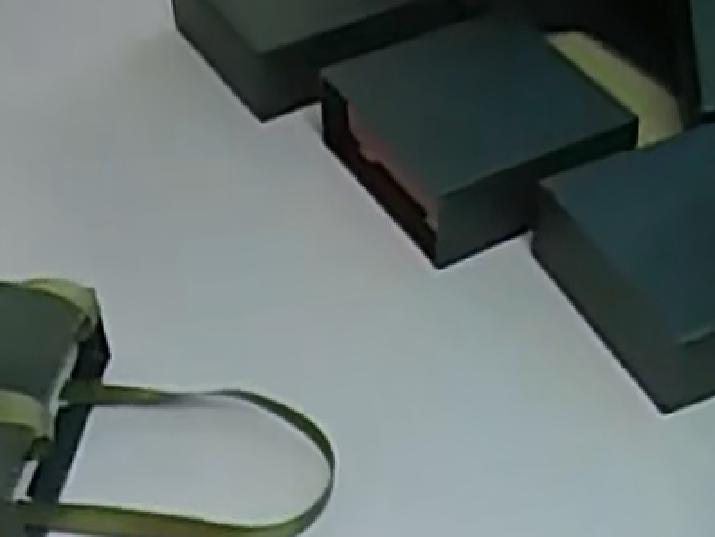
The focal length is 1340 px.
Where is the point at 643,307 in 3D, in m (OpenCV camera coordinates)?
(0.095, 0.013, 0.452)

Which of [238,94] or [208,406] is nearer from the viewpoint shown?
[208,406]

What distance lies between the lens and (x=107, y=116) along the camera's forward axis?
0.610m

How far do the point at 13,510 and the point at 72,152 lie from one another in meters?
0.282

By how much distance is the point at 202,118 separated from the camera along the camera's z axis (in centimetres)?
57.6

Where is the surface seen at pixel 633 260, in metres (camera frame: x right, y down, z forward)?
(0.093, -0.003, 0.459)

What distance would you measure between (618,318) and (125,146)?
263mm

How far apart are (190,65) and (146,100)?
0.124 ft

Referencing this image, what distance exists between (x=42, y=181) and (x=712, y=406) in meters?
0.351

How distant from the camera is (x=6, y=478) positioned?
389 millimetres

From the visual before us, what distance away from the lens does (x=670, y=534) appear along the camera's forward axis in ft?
1.385

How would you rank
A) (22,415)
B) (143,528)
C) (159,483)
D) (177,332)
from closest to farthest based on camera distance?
(22,415) → (143,528) → (159,483) → (177,332)

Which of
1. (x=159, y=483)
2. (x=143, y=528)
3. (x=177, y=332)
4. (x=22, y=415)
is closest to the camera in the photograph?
(x=22, y=415)

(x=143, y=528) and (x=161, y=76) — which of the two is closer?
(x=143, y=528)

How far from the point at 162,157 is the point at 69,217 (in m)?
0.078

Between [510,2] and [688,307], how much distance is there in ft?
0.651

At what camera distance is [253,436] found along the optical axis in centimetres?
45.8

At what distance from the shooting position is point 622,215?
1.554 ft

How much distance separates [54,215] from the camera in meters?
0.664

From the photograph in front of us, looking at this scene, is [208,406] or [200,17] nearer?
[208,406]

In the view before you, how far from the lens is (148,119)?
0.599 meters

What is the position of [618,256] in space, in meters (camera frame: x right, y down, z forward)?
(0.089, -0.004, 0.463)

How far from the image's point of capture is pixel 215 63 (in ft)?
1.877
